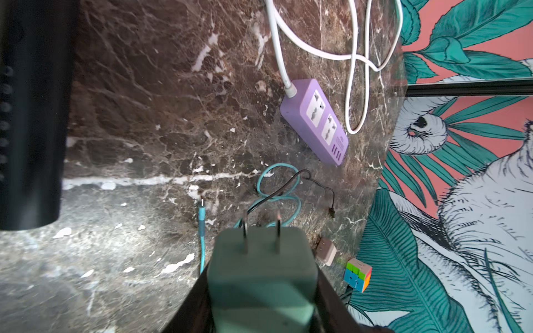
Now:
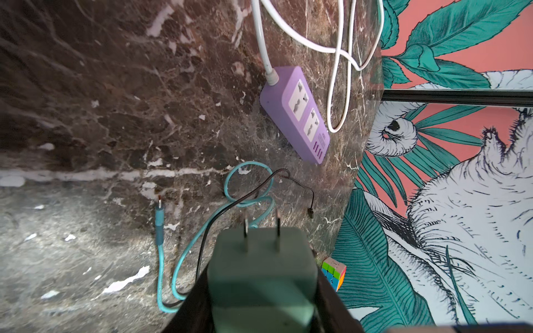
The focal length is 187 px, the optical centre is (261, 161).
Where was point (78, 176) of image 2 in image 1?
[147, 181]
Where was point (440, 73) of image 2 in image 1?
[471, 64]
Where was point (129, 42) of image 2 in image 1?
[180, 78]
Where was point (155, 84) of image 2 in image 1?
[198, 107]
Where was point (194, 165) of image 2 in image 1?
[226, 170]
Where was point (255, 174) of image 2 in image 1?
[278, 176]
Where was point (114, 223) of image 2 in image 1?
[170, 217]
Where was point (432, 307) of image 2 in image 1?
[470, 313]
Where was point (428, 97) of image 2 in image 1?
[459, 90]
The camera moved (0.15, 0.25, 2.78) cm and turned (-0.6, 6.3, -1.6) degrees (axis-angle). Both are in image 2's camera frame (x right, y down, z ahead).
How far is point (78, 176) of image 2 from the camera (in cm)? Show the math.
Match in image 1: (147, 181)
Lens distortion: small
Corrected for the turn = (147, 181) rotated by (0.6, -6.3, 1.6) degrees = (116, 177)
Shift in x = 116 - 78 = 38 px
Pixels from centre = 116 - 261 = -145 px
Depth = (focal length * move right - pixels from centre * move ahead) / shift = (187 * 0.15 - (-145) * 2.78) / 38 = (28.05 - (-403.1)) / 38 = 431.15 / 38 = 11.3 cm
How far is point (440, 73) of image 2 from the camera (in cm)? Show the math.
Match in image 1: (471, 64)
Lens distortion: small, but non-square pixels can throw off triangulation
Depth ≈ 58.9 cm
